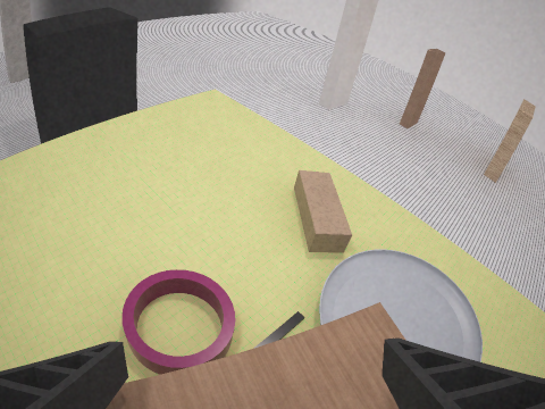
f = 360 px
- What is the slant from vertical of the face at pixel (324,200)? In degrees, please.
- around 90 deg
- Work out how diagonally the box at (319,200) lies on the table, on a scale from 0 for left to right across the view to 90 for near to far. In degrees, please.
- around 84 deg
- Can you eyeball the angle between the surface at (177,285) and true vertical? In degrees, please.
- around 0 deg
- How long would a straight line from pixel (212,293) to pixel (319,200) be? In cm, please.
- around 17.5 centimeters
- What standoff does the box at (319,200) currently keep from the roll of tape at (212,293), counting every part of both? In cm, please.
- around 11.8 centimeters
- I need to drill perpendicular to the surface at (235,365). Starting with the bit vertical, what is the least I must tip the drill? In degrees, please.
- around 0 deg
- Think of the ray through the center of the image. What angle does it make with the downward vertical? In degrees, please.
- around 49 deg
